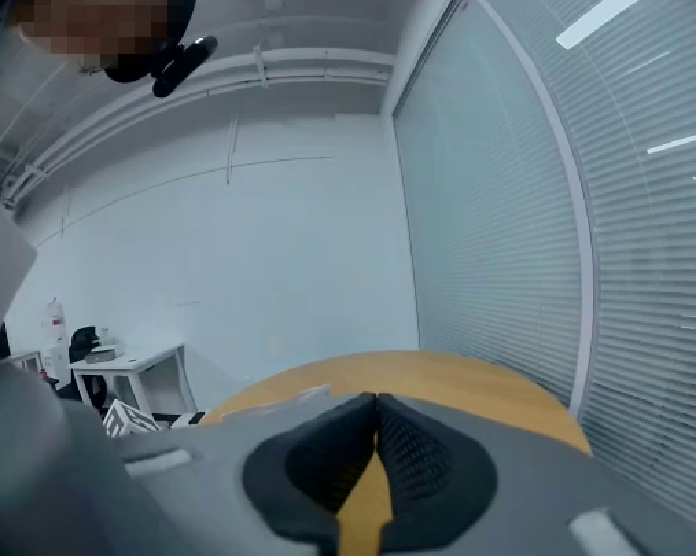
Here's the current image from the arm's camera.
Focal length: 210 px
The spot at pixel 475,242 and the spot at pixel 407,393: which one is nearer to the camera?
The spot at pixel 407,393, it seems.
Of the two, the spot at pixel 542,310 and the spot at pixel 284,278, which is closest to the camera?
The spot at pixel 542,310 is closest.
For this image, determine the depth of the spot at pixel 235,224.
About 1.58 m.
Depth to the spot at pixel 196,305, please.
I'd say 1.54 m.
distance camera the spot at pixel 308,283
Roughly 1.60 m from the viewpoint.
